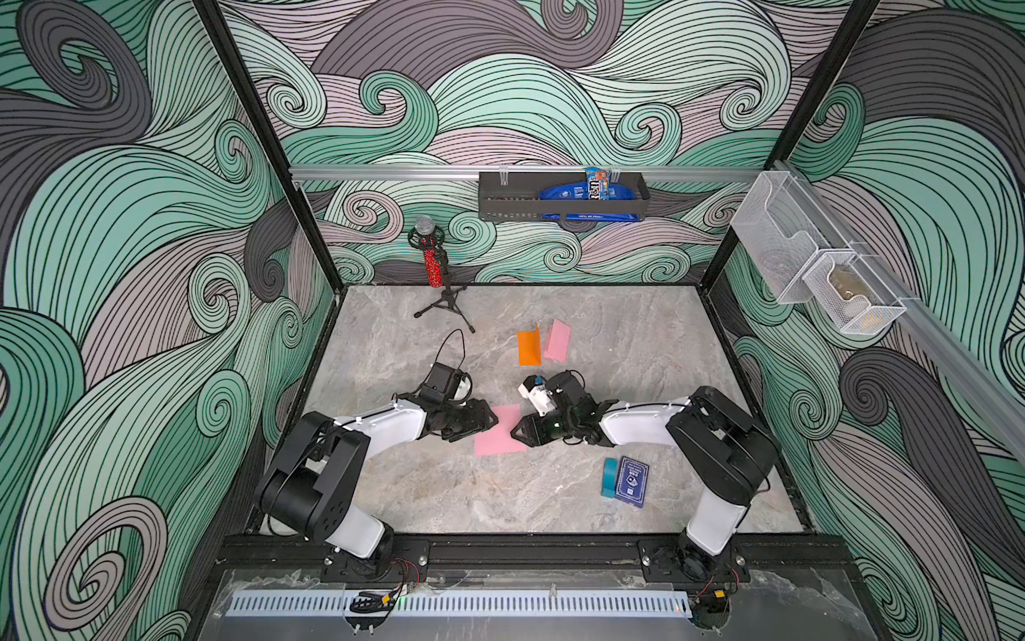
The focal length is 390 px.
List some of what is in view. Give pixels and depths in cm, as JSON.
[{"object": "orange square paper", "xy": [529, 346], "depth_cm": 107.7}, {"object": "blue card box", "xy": [633, 475], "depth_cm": 84.0}, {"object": "white slotted cable duct", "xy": [243, 603], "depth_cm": 70.7}, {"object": "blue snack packet", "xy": [596, 185], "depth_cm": 91.9}, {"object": "small clear plastic bin", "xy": [853, 297], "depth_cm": 65.0}, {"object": "large clear plastic bin", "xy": [780, 232], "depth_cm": 79.8}]
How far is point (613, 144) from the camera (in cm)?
93.6
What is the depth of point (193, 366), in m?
0.701
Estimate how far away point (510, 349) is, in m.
1.078
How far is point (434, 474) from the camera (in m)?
0.860
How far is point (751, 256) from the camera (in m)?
0.895
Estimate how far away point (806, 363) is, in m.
0.875
